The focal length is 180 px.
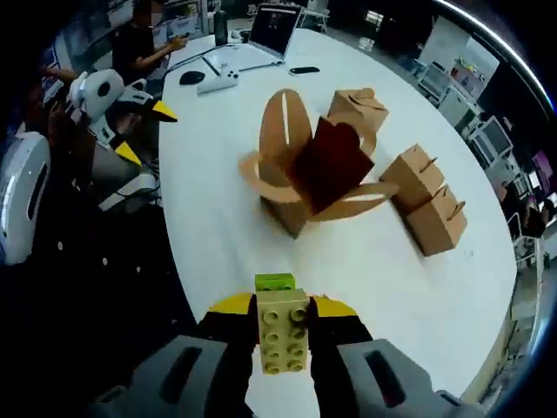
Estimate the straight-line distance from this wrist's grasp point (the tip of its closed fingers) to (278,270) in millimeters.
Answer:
133

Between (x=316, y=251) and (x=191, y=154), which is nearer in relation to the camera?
(x=316, y=251)

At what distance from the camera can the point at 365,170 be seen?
7.84 inches

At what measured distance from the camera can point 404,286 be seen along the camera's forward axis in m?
0.252

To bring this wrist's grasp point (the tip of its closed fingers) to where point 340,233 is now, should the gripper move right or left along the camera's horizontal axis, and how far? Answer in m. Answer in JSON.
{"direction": "right", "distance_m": 0.083}

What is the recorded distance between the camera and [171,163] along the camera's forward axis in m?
0.316

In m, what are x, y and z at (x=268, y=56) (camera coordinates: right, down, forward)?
(-0.057, -0.622, 0.548)

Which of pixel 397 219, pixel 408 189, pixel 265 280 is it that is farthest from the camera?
pixel 397 219

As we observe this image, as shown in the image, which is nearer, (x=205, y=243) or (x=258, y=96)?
(x=205, y=243)

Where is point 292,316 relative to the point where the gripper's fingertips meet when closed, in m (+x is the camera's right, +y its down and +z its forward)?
(-0.005, 0.006, -0.035)

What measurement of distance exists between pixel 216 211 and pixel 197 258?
0.082 metres

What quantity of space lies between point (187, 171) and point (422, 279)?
0.499m

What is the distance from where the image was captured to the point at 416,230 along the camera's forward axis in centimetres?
27.8

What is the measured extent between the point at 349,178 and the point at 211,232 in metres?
0.217

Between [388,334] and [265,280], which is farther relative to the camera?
[388,334]

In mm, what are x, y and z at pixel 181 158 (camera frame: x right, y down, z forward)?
(-206, -106, 323)

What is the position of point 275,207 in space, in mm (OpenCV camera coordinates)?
(-11, -3, 278)

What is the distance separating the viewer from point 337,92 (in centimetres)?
33.4

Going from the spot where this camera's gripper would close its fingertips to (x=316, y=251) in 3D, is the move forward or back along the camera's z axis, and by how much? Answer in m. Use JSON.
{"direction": "forward", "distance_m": 0.144}

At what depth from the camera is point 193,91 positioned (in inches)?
17.01

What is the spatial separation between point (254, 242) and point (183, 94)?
511 millimetres

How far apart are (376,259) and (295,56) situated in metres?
0.832

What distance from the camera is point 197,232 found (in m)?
0.267

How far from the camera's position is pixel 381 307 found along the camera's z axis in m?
0.238

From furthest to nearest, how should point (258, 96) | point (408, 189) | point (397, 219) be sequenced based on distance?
point (258, 96), point (397, 219), point (408, 189)

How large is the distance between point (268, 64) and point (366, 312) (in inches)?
30.35

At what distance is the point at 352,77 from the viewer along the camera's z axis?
21.50 inches
